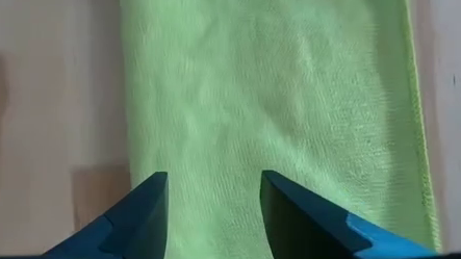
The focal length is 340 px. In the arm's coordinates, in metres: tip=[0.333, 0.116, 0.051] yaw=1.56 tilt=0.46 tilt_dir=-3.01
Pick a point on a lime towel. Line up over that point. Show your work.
Lime towel: pixel (274, 85)
Where the gripper would land: (213, 177)
Offset right in the image: about 0.031 m
Offset up in the image: about 0.045 m
Image right, in the arm's axes = (cos(yaw), sin(yaw)) = (cos(1.56), sin(1.56)) = (0.011, 1.000)
Image up, in the arm's axes = (-sin(yaw), cos(yaw)) = (-1.000, 0.011)
Move = offset right * image right + offset up * image up = 0.031 * (0.011, 1.000) + 0.045 * (-1.000, 0.011) = (-0.045, 0.031) m
New position = tip + move = (0.333, 0.116) + (-0.045, 0.031) = (0.288, 0.147) m
Length of the move = sqrt((-0.045)^2 + 0.031^2) = 0.055 m
Lined up already (within 0.02 m)? 0.055 >= 0.02, so no
